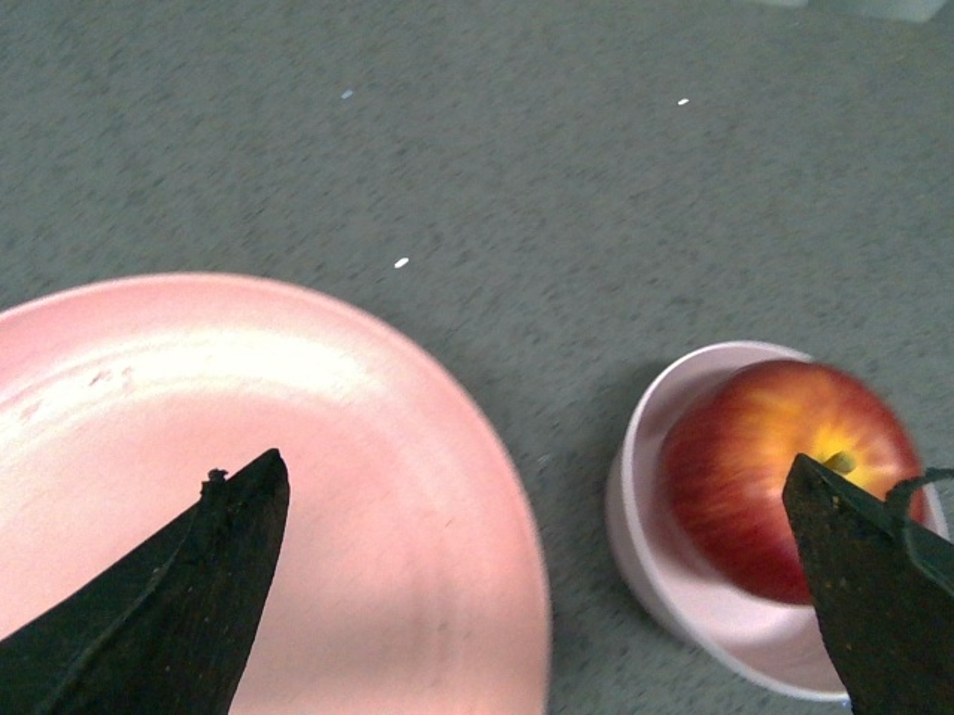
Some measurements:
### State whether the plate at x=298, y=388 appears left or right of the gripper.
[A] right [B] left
[B]

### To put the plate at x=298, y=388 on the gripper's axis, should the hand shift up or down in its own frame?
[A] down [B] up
[A]

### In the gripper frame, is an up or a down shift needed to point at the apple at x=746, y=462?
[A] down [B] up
[A]

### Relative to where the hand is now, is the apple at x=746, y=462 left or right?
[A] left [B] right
[B]

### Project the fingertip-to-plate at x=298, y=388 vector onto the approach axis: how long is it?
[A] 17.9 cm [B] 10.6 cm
[B]

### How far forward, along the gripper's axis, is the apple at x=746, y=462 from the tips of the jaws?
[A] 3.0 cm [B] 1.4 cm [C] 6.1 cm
[C]

